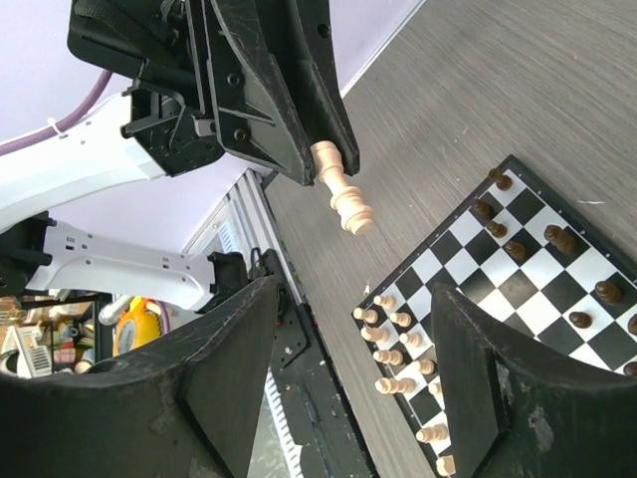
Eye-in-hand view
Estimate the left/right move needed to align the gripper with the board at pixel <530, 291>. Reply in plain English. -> The arm's lateral step to align the jaws with the board at pixel <530, 291> is 17.3 centimetres to the right.
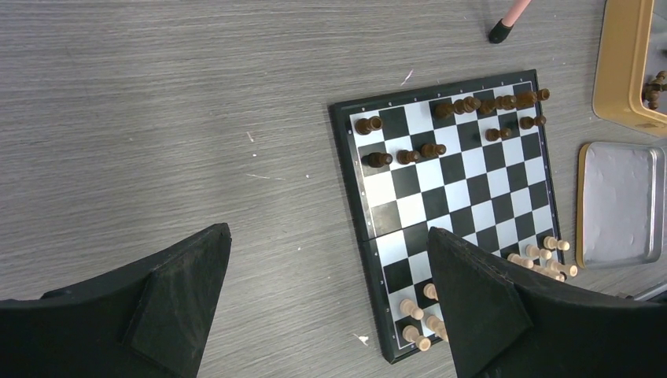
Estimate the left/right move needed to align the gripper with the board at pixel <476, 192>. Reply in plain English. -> The arm's lateral step to align the jaws with the board is 17.1 centimetres to the right.
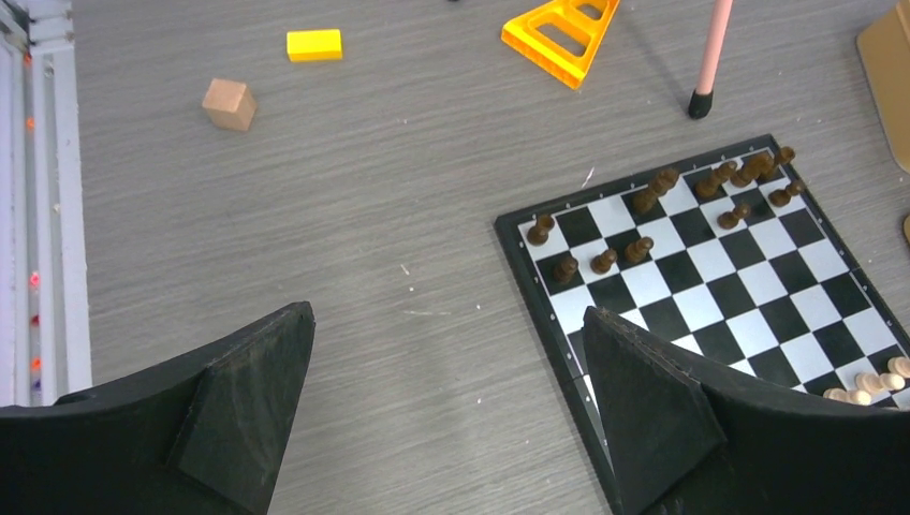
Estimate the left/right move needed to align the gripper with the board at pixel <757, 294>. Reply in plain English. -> The arm's lateral step to align the jaws with the board is 25.0 centimetres to the right.
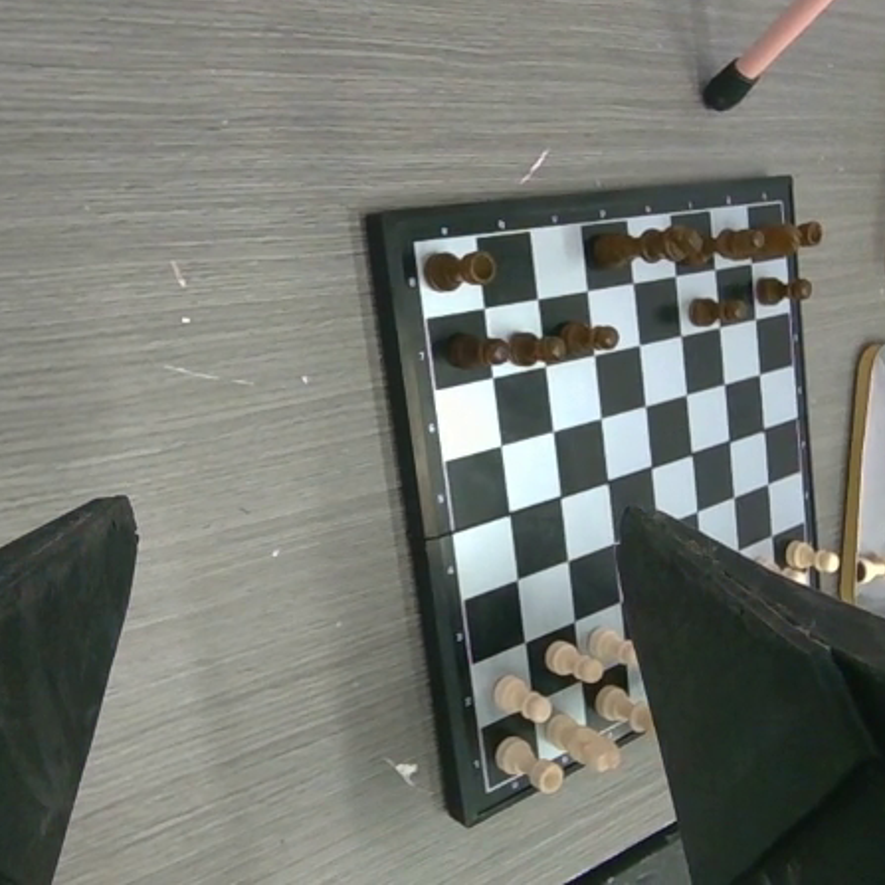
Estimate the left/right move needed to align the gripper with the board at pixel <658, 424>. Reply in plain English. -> The arm's lateral step to align the jaws with the board is 14.5 centimetres to the right.
